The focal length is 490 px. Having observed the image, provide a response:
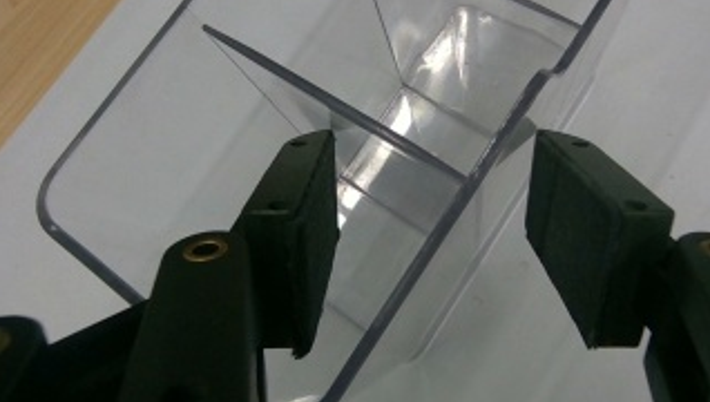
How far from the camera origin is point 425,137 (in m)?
0.183

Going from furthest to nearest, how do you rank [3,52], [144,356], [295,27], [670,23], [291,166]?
1. [3,52]
2. [295,27]
3. [670,23]
4. [291,166]
5. [144,356]

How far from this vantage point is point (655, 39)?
16.8 cm

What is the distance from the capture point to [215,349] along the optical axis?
0.060 m

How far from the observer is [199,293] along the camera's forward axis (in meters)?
0.070

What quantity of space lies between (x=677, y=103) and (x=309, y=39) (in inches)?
5.72

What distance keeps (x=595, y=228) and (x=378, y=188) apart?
0.108 metres

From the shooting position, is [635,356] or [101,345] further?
[635,356]

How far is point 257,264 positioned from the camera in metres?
0.081

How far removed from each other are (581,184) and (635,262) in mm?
17

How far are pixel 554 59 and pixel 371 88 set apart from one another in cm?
7.2

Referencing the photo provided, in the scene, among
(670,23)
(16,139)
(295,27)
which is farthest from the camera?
(16,139)

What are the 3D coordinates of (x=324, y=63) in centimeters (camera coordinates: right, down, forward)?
(-1.2, -5.7, 20.2)

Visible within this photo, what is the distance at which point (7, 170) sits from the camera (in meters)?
0.231

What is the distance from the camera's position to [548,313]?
0.516 ft

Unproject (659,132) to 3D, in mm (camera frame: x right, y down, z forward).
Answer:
(107, -24, 160)

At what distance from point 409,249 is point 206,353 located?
0.121 metres

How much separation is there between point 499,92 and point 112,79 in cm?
17.1

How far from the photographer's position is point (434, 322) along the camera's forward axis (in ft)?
0.542

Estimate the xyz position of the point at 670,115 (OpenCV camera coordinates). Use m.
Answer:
(0.112, -0.030, 0.161)

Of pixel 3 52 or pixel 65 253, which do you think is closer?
pixel 65 253

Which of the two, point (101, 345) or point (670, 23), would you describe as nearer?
point (101, 345)

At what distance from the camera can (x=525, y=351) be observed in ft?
0.513
